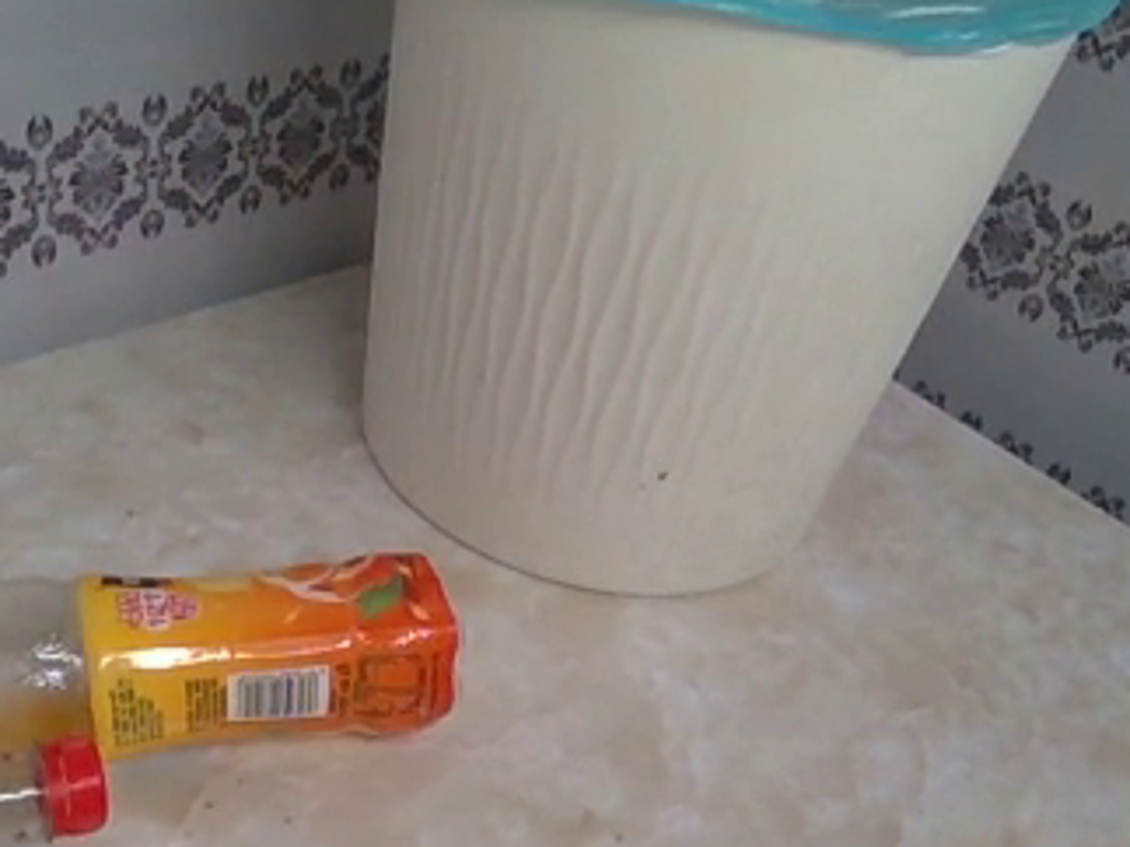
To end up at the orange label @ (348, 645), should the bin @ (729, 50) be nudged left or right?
Left
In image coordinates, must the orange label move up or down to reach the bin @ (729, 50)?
Up
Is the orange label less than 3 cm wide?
Nope
